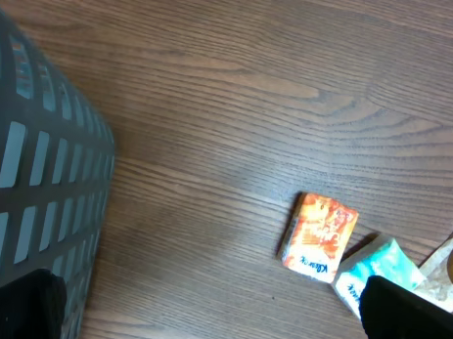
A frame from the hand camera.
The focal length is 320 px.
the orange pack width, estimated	2.2 inches
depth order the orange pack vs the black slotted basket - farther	the orange pack
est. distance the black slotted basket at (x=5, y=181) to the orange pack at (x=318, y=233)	10.4 inches
